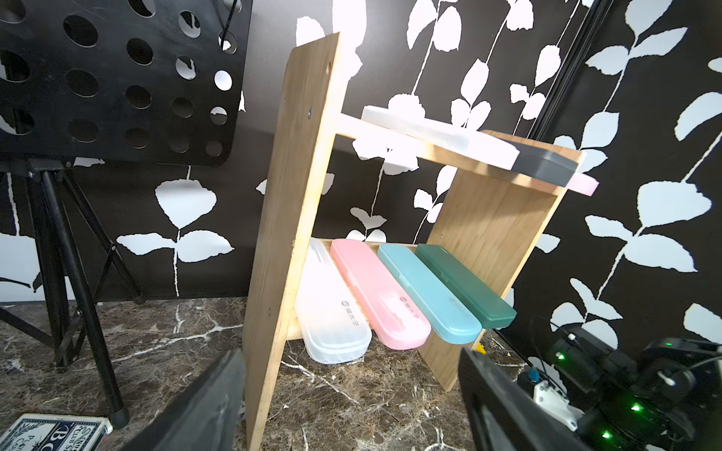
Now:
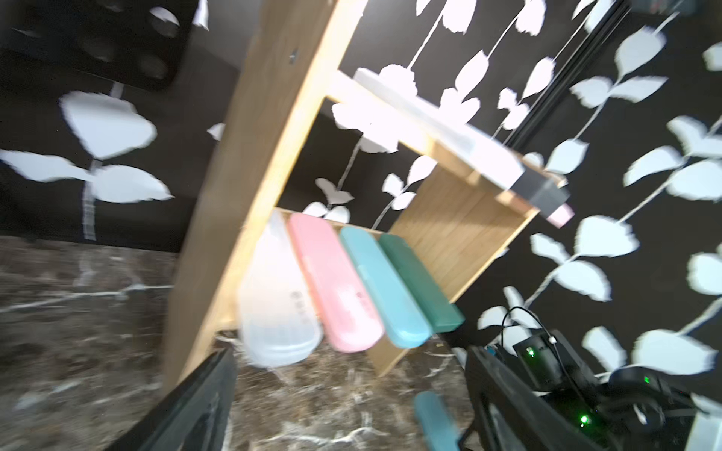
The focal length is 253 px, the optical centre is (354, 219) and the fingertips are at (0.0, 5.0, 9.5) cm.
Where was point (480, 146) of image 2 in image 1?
[474, 139]
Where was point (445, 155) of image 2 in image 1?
[446, 154]
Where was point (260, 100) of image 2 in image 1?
[292, 151]
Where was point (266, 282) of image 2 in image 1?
[318, 296]
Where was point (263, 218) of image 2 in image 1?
[307, 236]
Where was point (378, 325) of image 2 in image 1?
[425, 323]
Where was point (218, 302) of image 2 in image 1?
[284, 314]
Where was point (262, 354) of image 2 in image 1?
[322, 350]
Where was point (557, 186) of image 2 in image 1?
[558, 154]
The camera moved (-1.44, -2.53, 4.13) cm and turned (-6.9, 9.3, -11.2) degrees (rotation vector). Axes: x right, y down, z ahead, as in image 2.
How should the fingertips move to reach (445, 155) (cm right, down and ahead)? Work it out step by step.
Same point in image 1: (446, 154)
Lens distortion: small
With the camera's turn undone = (446, 154) rotated by (6.9, -9.3, 11.2) degrees = (418, 140)
Disparity in x = 418 - 445 = -27 px
Pixels from centre = 418 - 354 = 64 px
Depth = (focal length · move right - pixels from centre · move ahead) / disparity = (253 · (-1.44) - 64 · 4.13) / (-27) = (-364.32 - 264.32) / (-27) = -628.64 / (-27) = 23.3 cm
Right of the camera ≈ 8.3 cm
Down from the camera ≈ -5.5 cm
From the fingertips = (right, down, depth) - fingertips = (8.3, -5.5, 23.3) - (0.0, 5.0, 9.5) = (8.3, -10.5, 13.8) cm
Would closing now pinch that exact spot? no
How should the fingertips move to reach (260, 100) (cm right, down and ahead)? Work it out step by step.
Same point in image 1: (292, 151)
Lens distortion: small
With the camera's turn undone = (292, 151) rotated by (6.9, -9.3, 11.2) degrees = (262, 96)
Disparity in y = 96 - 100 = -4 px, too small to triangulate
Depth ≈ 20.5 cm
Right of the camera ≈ -7.6 cm
Down from the camera ≈ -9.0 cm
From the fingertips = (right, down, depth) - fingertips = (-7.6, -9.0, 20.5) - (0.0, 5.0, 9.5) = (-7.6, -14.0, 11.0) cm
Would closing now pinch that exact spot? no
